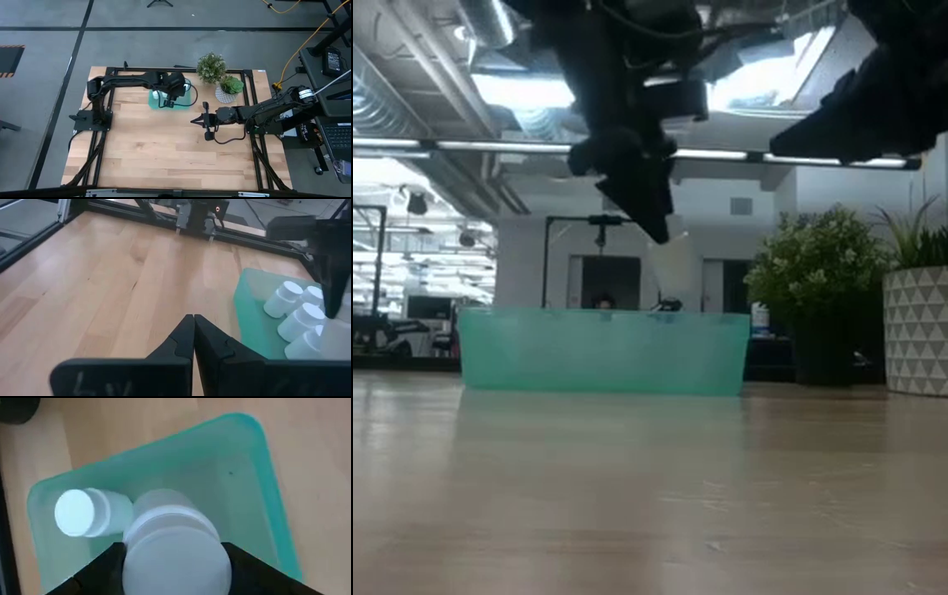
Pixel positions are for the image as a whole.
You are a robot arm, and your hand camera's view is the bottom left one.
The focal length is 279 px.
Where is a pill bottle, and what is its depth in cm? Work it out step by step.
Location: (175, 570)
Endpoints: (125, 557), (228, 557)
Size in pixels = 228 − 125 = 103 px
True size ≈ 3.2 cm
Depth = focal length × true size ÷ size in pixels = 279 × 3.2 ÷ 103 = 8.7 cm
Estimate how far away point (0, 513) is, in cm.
31.9
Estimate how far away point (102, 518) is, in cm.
21.1
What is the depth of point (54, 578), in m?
0.30
